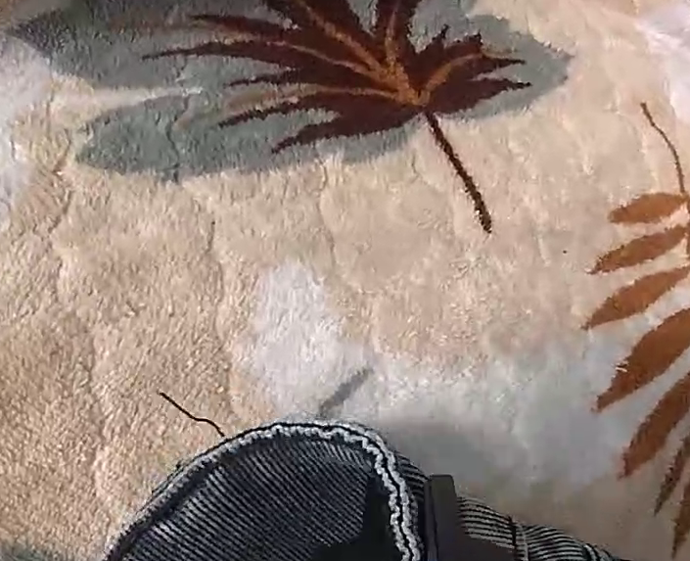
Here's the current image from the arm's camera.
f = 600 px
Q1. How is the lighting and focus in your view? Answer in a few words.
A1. Brightly lit, slightly soft focus

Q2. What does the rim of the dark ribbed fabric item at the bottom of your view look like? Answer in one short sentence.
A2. Its rim is edged with pale, whitish stitching.

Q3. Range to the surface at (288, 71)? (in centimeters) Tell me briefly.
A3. Approximately 16.3 centimeters.

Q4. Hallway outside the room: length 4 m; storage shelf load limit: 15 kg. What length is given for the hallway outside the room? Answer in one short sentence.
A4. The hallway is given as 4 m long.

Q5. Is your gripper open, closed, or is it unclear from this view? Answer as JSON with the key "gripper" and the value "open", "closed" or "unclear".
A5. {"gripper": "unclear"}

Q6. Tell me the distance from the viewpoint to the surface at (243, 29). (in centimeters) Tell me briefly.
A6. Around 16.1 centimeters.

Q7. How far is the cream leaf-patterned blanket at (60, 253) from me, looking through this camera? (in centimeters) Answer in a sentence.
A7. The cream leaf-patterned blanket at (60, 253) sits about 12.3 centimeters away.

